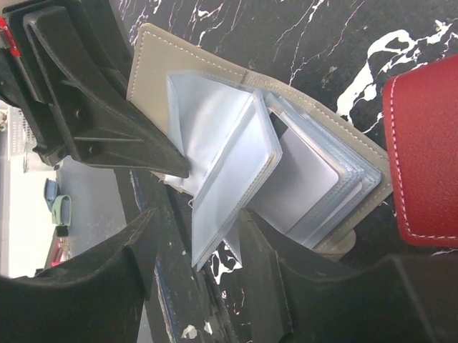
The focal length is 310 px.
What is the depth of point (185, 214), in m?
0.322
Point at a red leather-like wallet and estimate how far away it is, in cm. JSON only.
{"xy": [445, 98], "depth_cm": 10.6}
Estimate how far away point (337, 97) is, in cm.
17.8
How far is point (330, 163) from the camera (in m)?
0.134
